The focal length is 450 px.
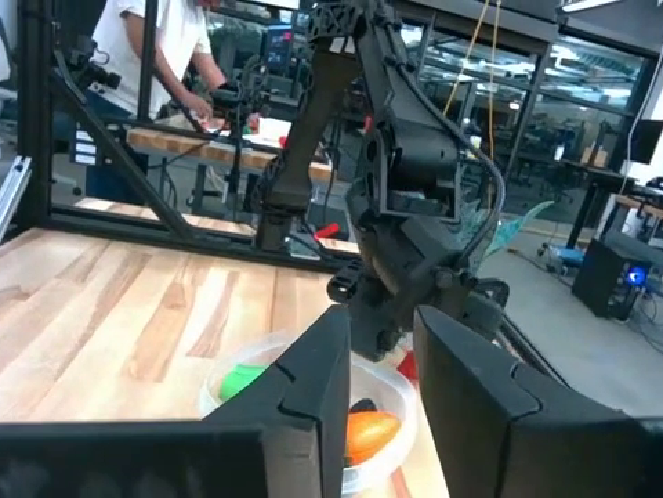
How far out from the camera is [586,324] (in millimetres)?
2897

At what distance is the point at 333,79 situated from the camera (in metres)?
0.582

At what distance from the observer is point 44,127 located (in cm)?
66.2

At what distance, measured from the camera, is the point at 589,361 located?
2399mm

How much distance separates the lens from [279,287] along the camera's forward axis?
26.52 inches

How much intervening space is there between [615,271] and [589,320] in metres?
0.403

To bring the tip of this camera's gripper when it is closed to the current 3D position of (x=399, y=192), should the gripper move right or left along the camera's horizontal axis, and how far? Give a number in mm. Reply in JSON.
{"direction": "right", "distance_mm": 39}

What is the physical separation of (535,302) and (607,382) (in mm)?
912

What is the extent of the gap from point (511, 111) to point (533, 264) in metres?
1.511

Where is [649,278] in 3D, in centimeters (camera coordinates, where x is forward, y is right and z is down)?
(305.2, 224.2, 20.9)

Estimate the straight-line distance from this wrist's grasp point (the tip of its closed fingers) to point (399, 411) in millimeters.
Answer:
321

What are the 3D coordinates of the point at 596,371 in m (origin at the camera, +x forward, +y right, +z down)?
(2.311, 1.400, 0.647)

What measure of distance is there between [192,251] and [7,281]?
0.251 meters

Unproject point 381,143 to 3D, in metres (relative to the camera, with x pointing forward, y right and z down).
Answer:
(0.350, 0.040, -0.083)

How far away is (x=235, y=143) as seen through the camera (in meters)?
1.717

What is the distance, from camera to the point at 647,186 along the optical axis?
11.493 feet

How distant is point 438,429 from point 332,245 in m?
0.743

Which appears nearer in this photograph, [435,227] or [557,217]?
[435,227]

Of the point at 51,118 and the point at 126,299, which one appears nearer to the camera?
the point at 126,299

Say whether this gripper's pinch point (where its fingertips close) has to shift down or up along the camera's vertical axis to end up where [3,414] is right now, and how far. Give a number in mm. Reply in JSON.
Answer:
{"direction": "down", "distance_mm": 112}

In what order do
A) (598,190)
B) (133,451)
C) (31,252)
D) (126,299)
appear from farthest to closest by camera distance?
(598,190), (31,252), (126,299), (133,451)

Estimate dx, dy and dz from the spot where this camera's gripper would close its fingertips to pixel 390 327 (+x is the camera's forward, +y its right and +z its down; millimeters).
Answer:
(273, 35, 48)

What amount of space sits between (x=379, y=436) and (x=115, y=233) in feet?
1.774

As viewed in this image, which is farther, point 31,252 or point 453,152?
point 31,252

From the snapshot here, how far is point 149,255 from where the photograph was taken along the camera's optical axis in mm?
686

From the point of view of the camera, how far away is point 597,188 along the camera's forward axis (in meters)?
3.769

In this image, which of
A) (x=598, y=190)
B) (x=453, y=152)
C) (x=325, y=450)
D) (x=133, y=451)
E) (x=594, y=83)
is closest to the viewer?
(x=133, y=451)
